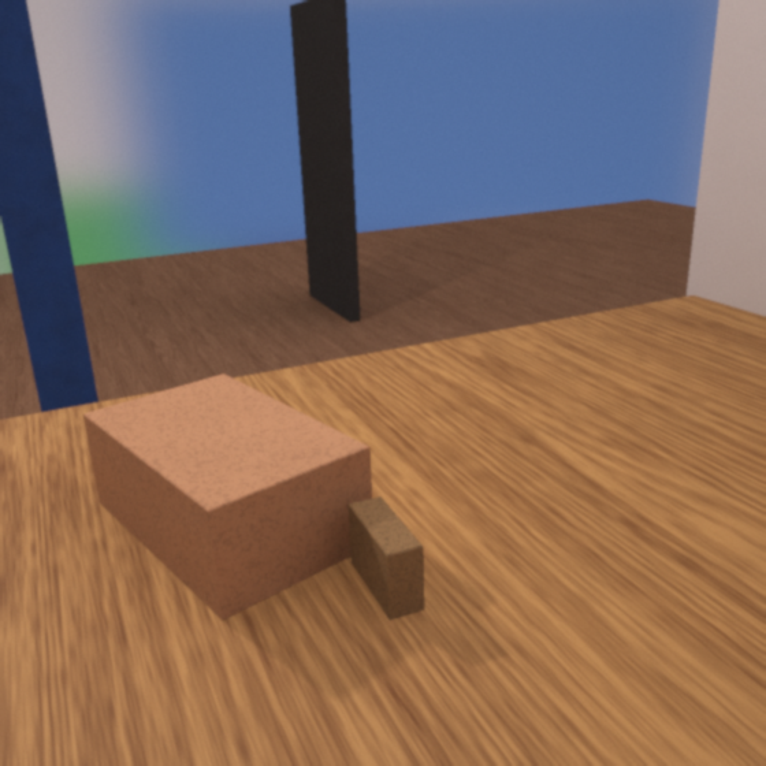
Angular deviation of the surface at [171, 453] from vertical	90°
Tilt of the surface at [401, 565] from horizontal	90°
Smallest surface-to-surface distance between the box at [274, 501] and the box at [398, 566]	0.6 centimetres
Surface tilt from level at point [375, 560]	90°
